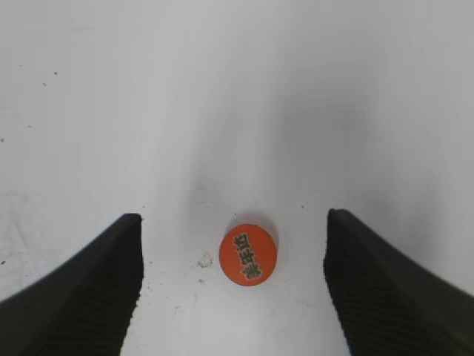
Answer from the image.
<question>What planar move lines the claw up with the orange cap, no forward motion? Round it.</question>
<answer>right 1 centimetre, then down 3 centimetres</answer>
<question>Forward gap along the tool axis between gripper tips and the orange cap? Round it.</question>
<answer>approximately 4 centimetres</answer>
